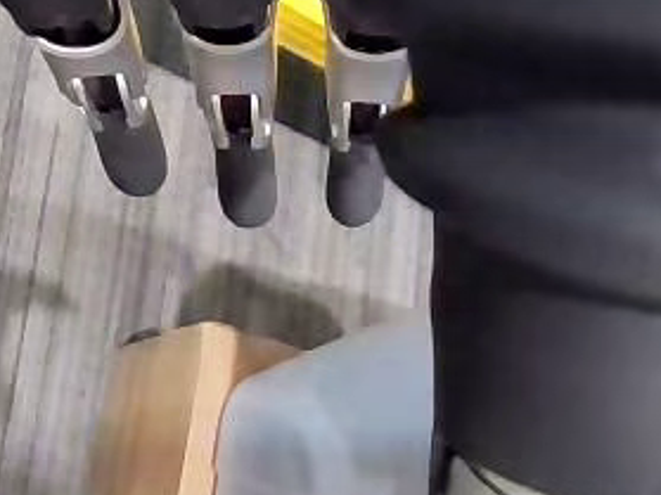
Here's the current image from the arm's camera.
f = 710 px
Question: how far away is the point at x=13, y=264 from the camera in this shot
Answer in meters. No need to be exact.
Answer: Its depth is about 0.59 meters.

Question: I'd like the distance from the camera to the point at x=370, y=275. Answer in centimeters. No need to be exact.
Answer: About 77 centimeters from the camera.

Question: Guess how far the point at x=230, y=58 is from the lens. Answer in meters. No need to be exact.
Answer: Depth: 0.15 meters.

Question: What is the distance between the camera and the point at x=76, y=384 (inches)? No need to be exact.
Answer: That's 23 inches.

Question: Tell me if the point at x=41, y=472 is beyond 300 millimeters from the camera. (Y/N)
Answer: Y

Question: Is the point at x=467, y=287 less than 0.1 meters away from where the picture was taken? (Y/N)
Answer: Y

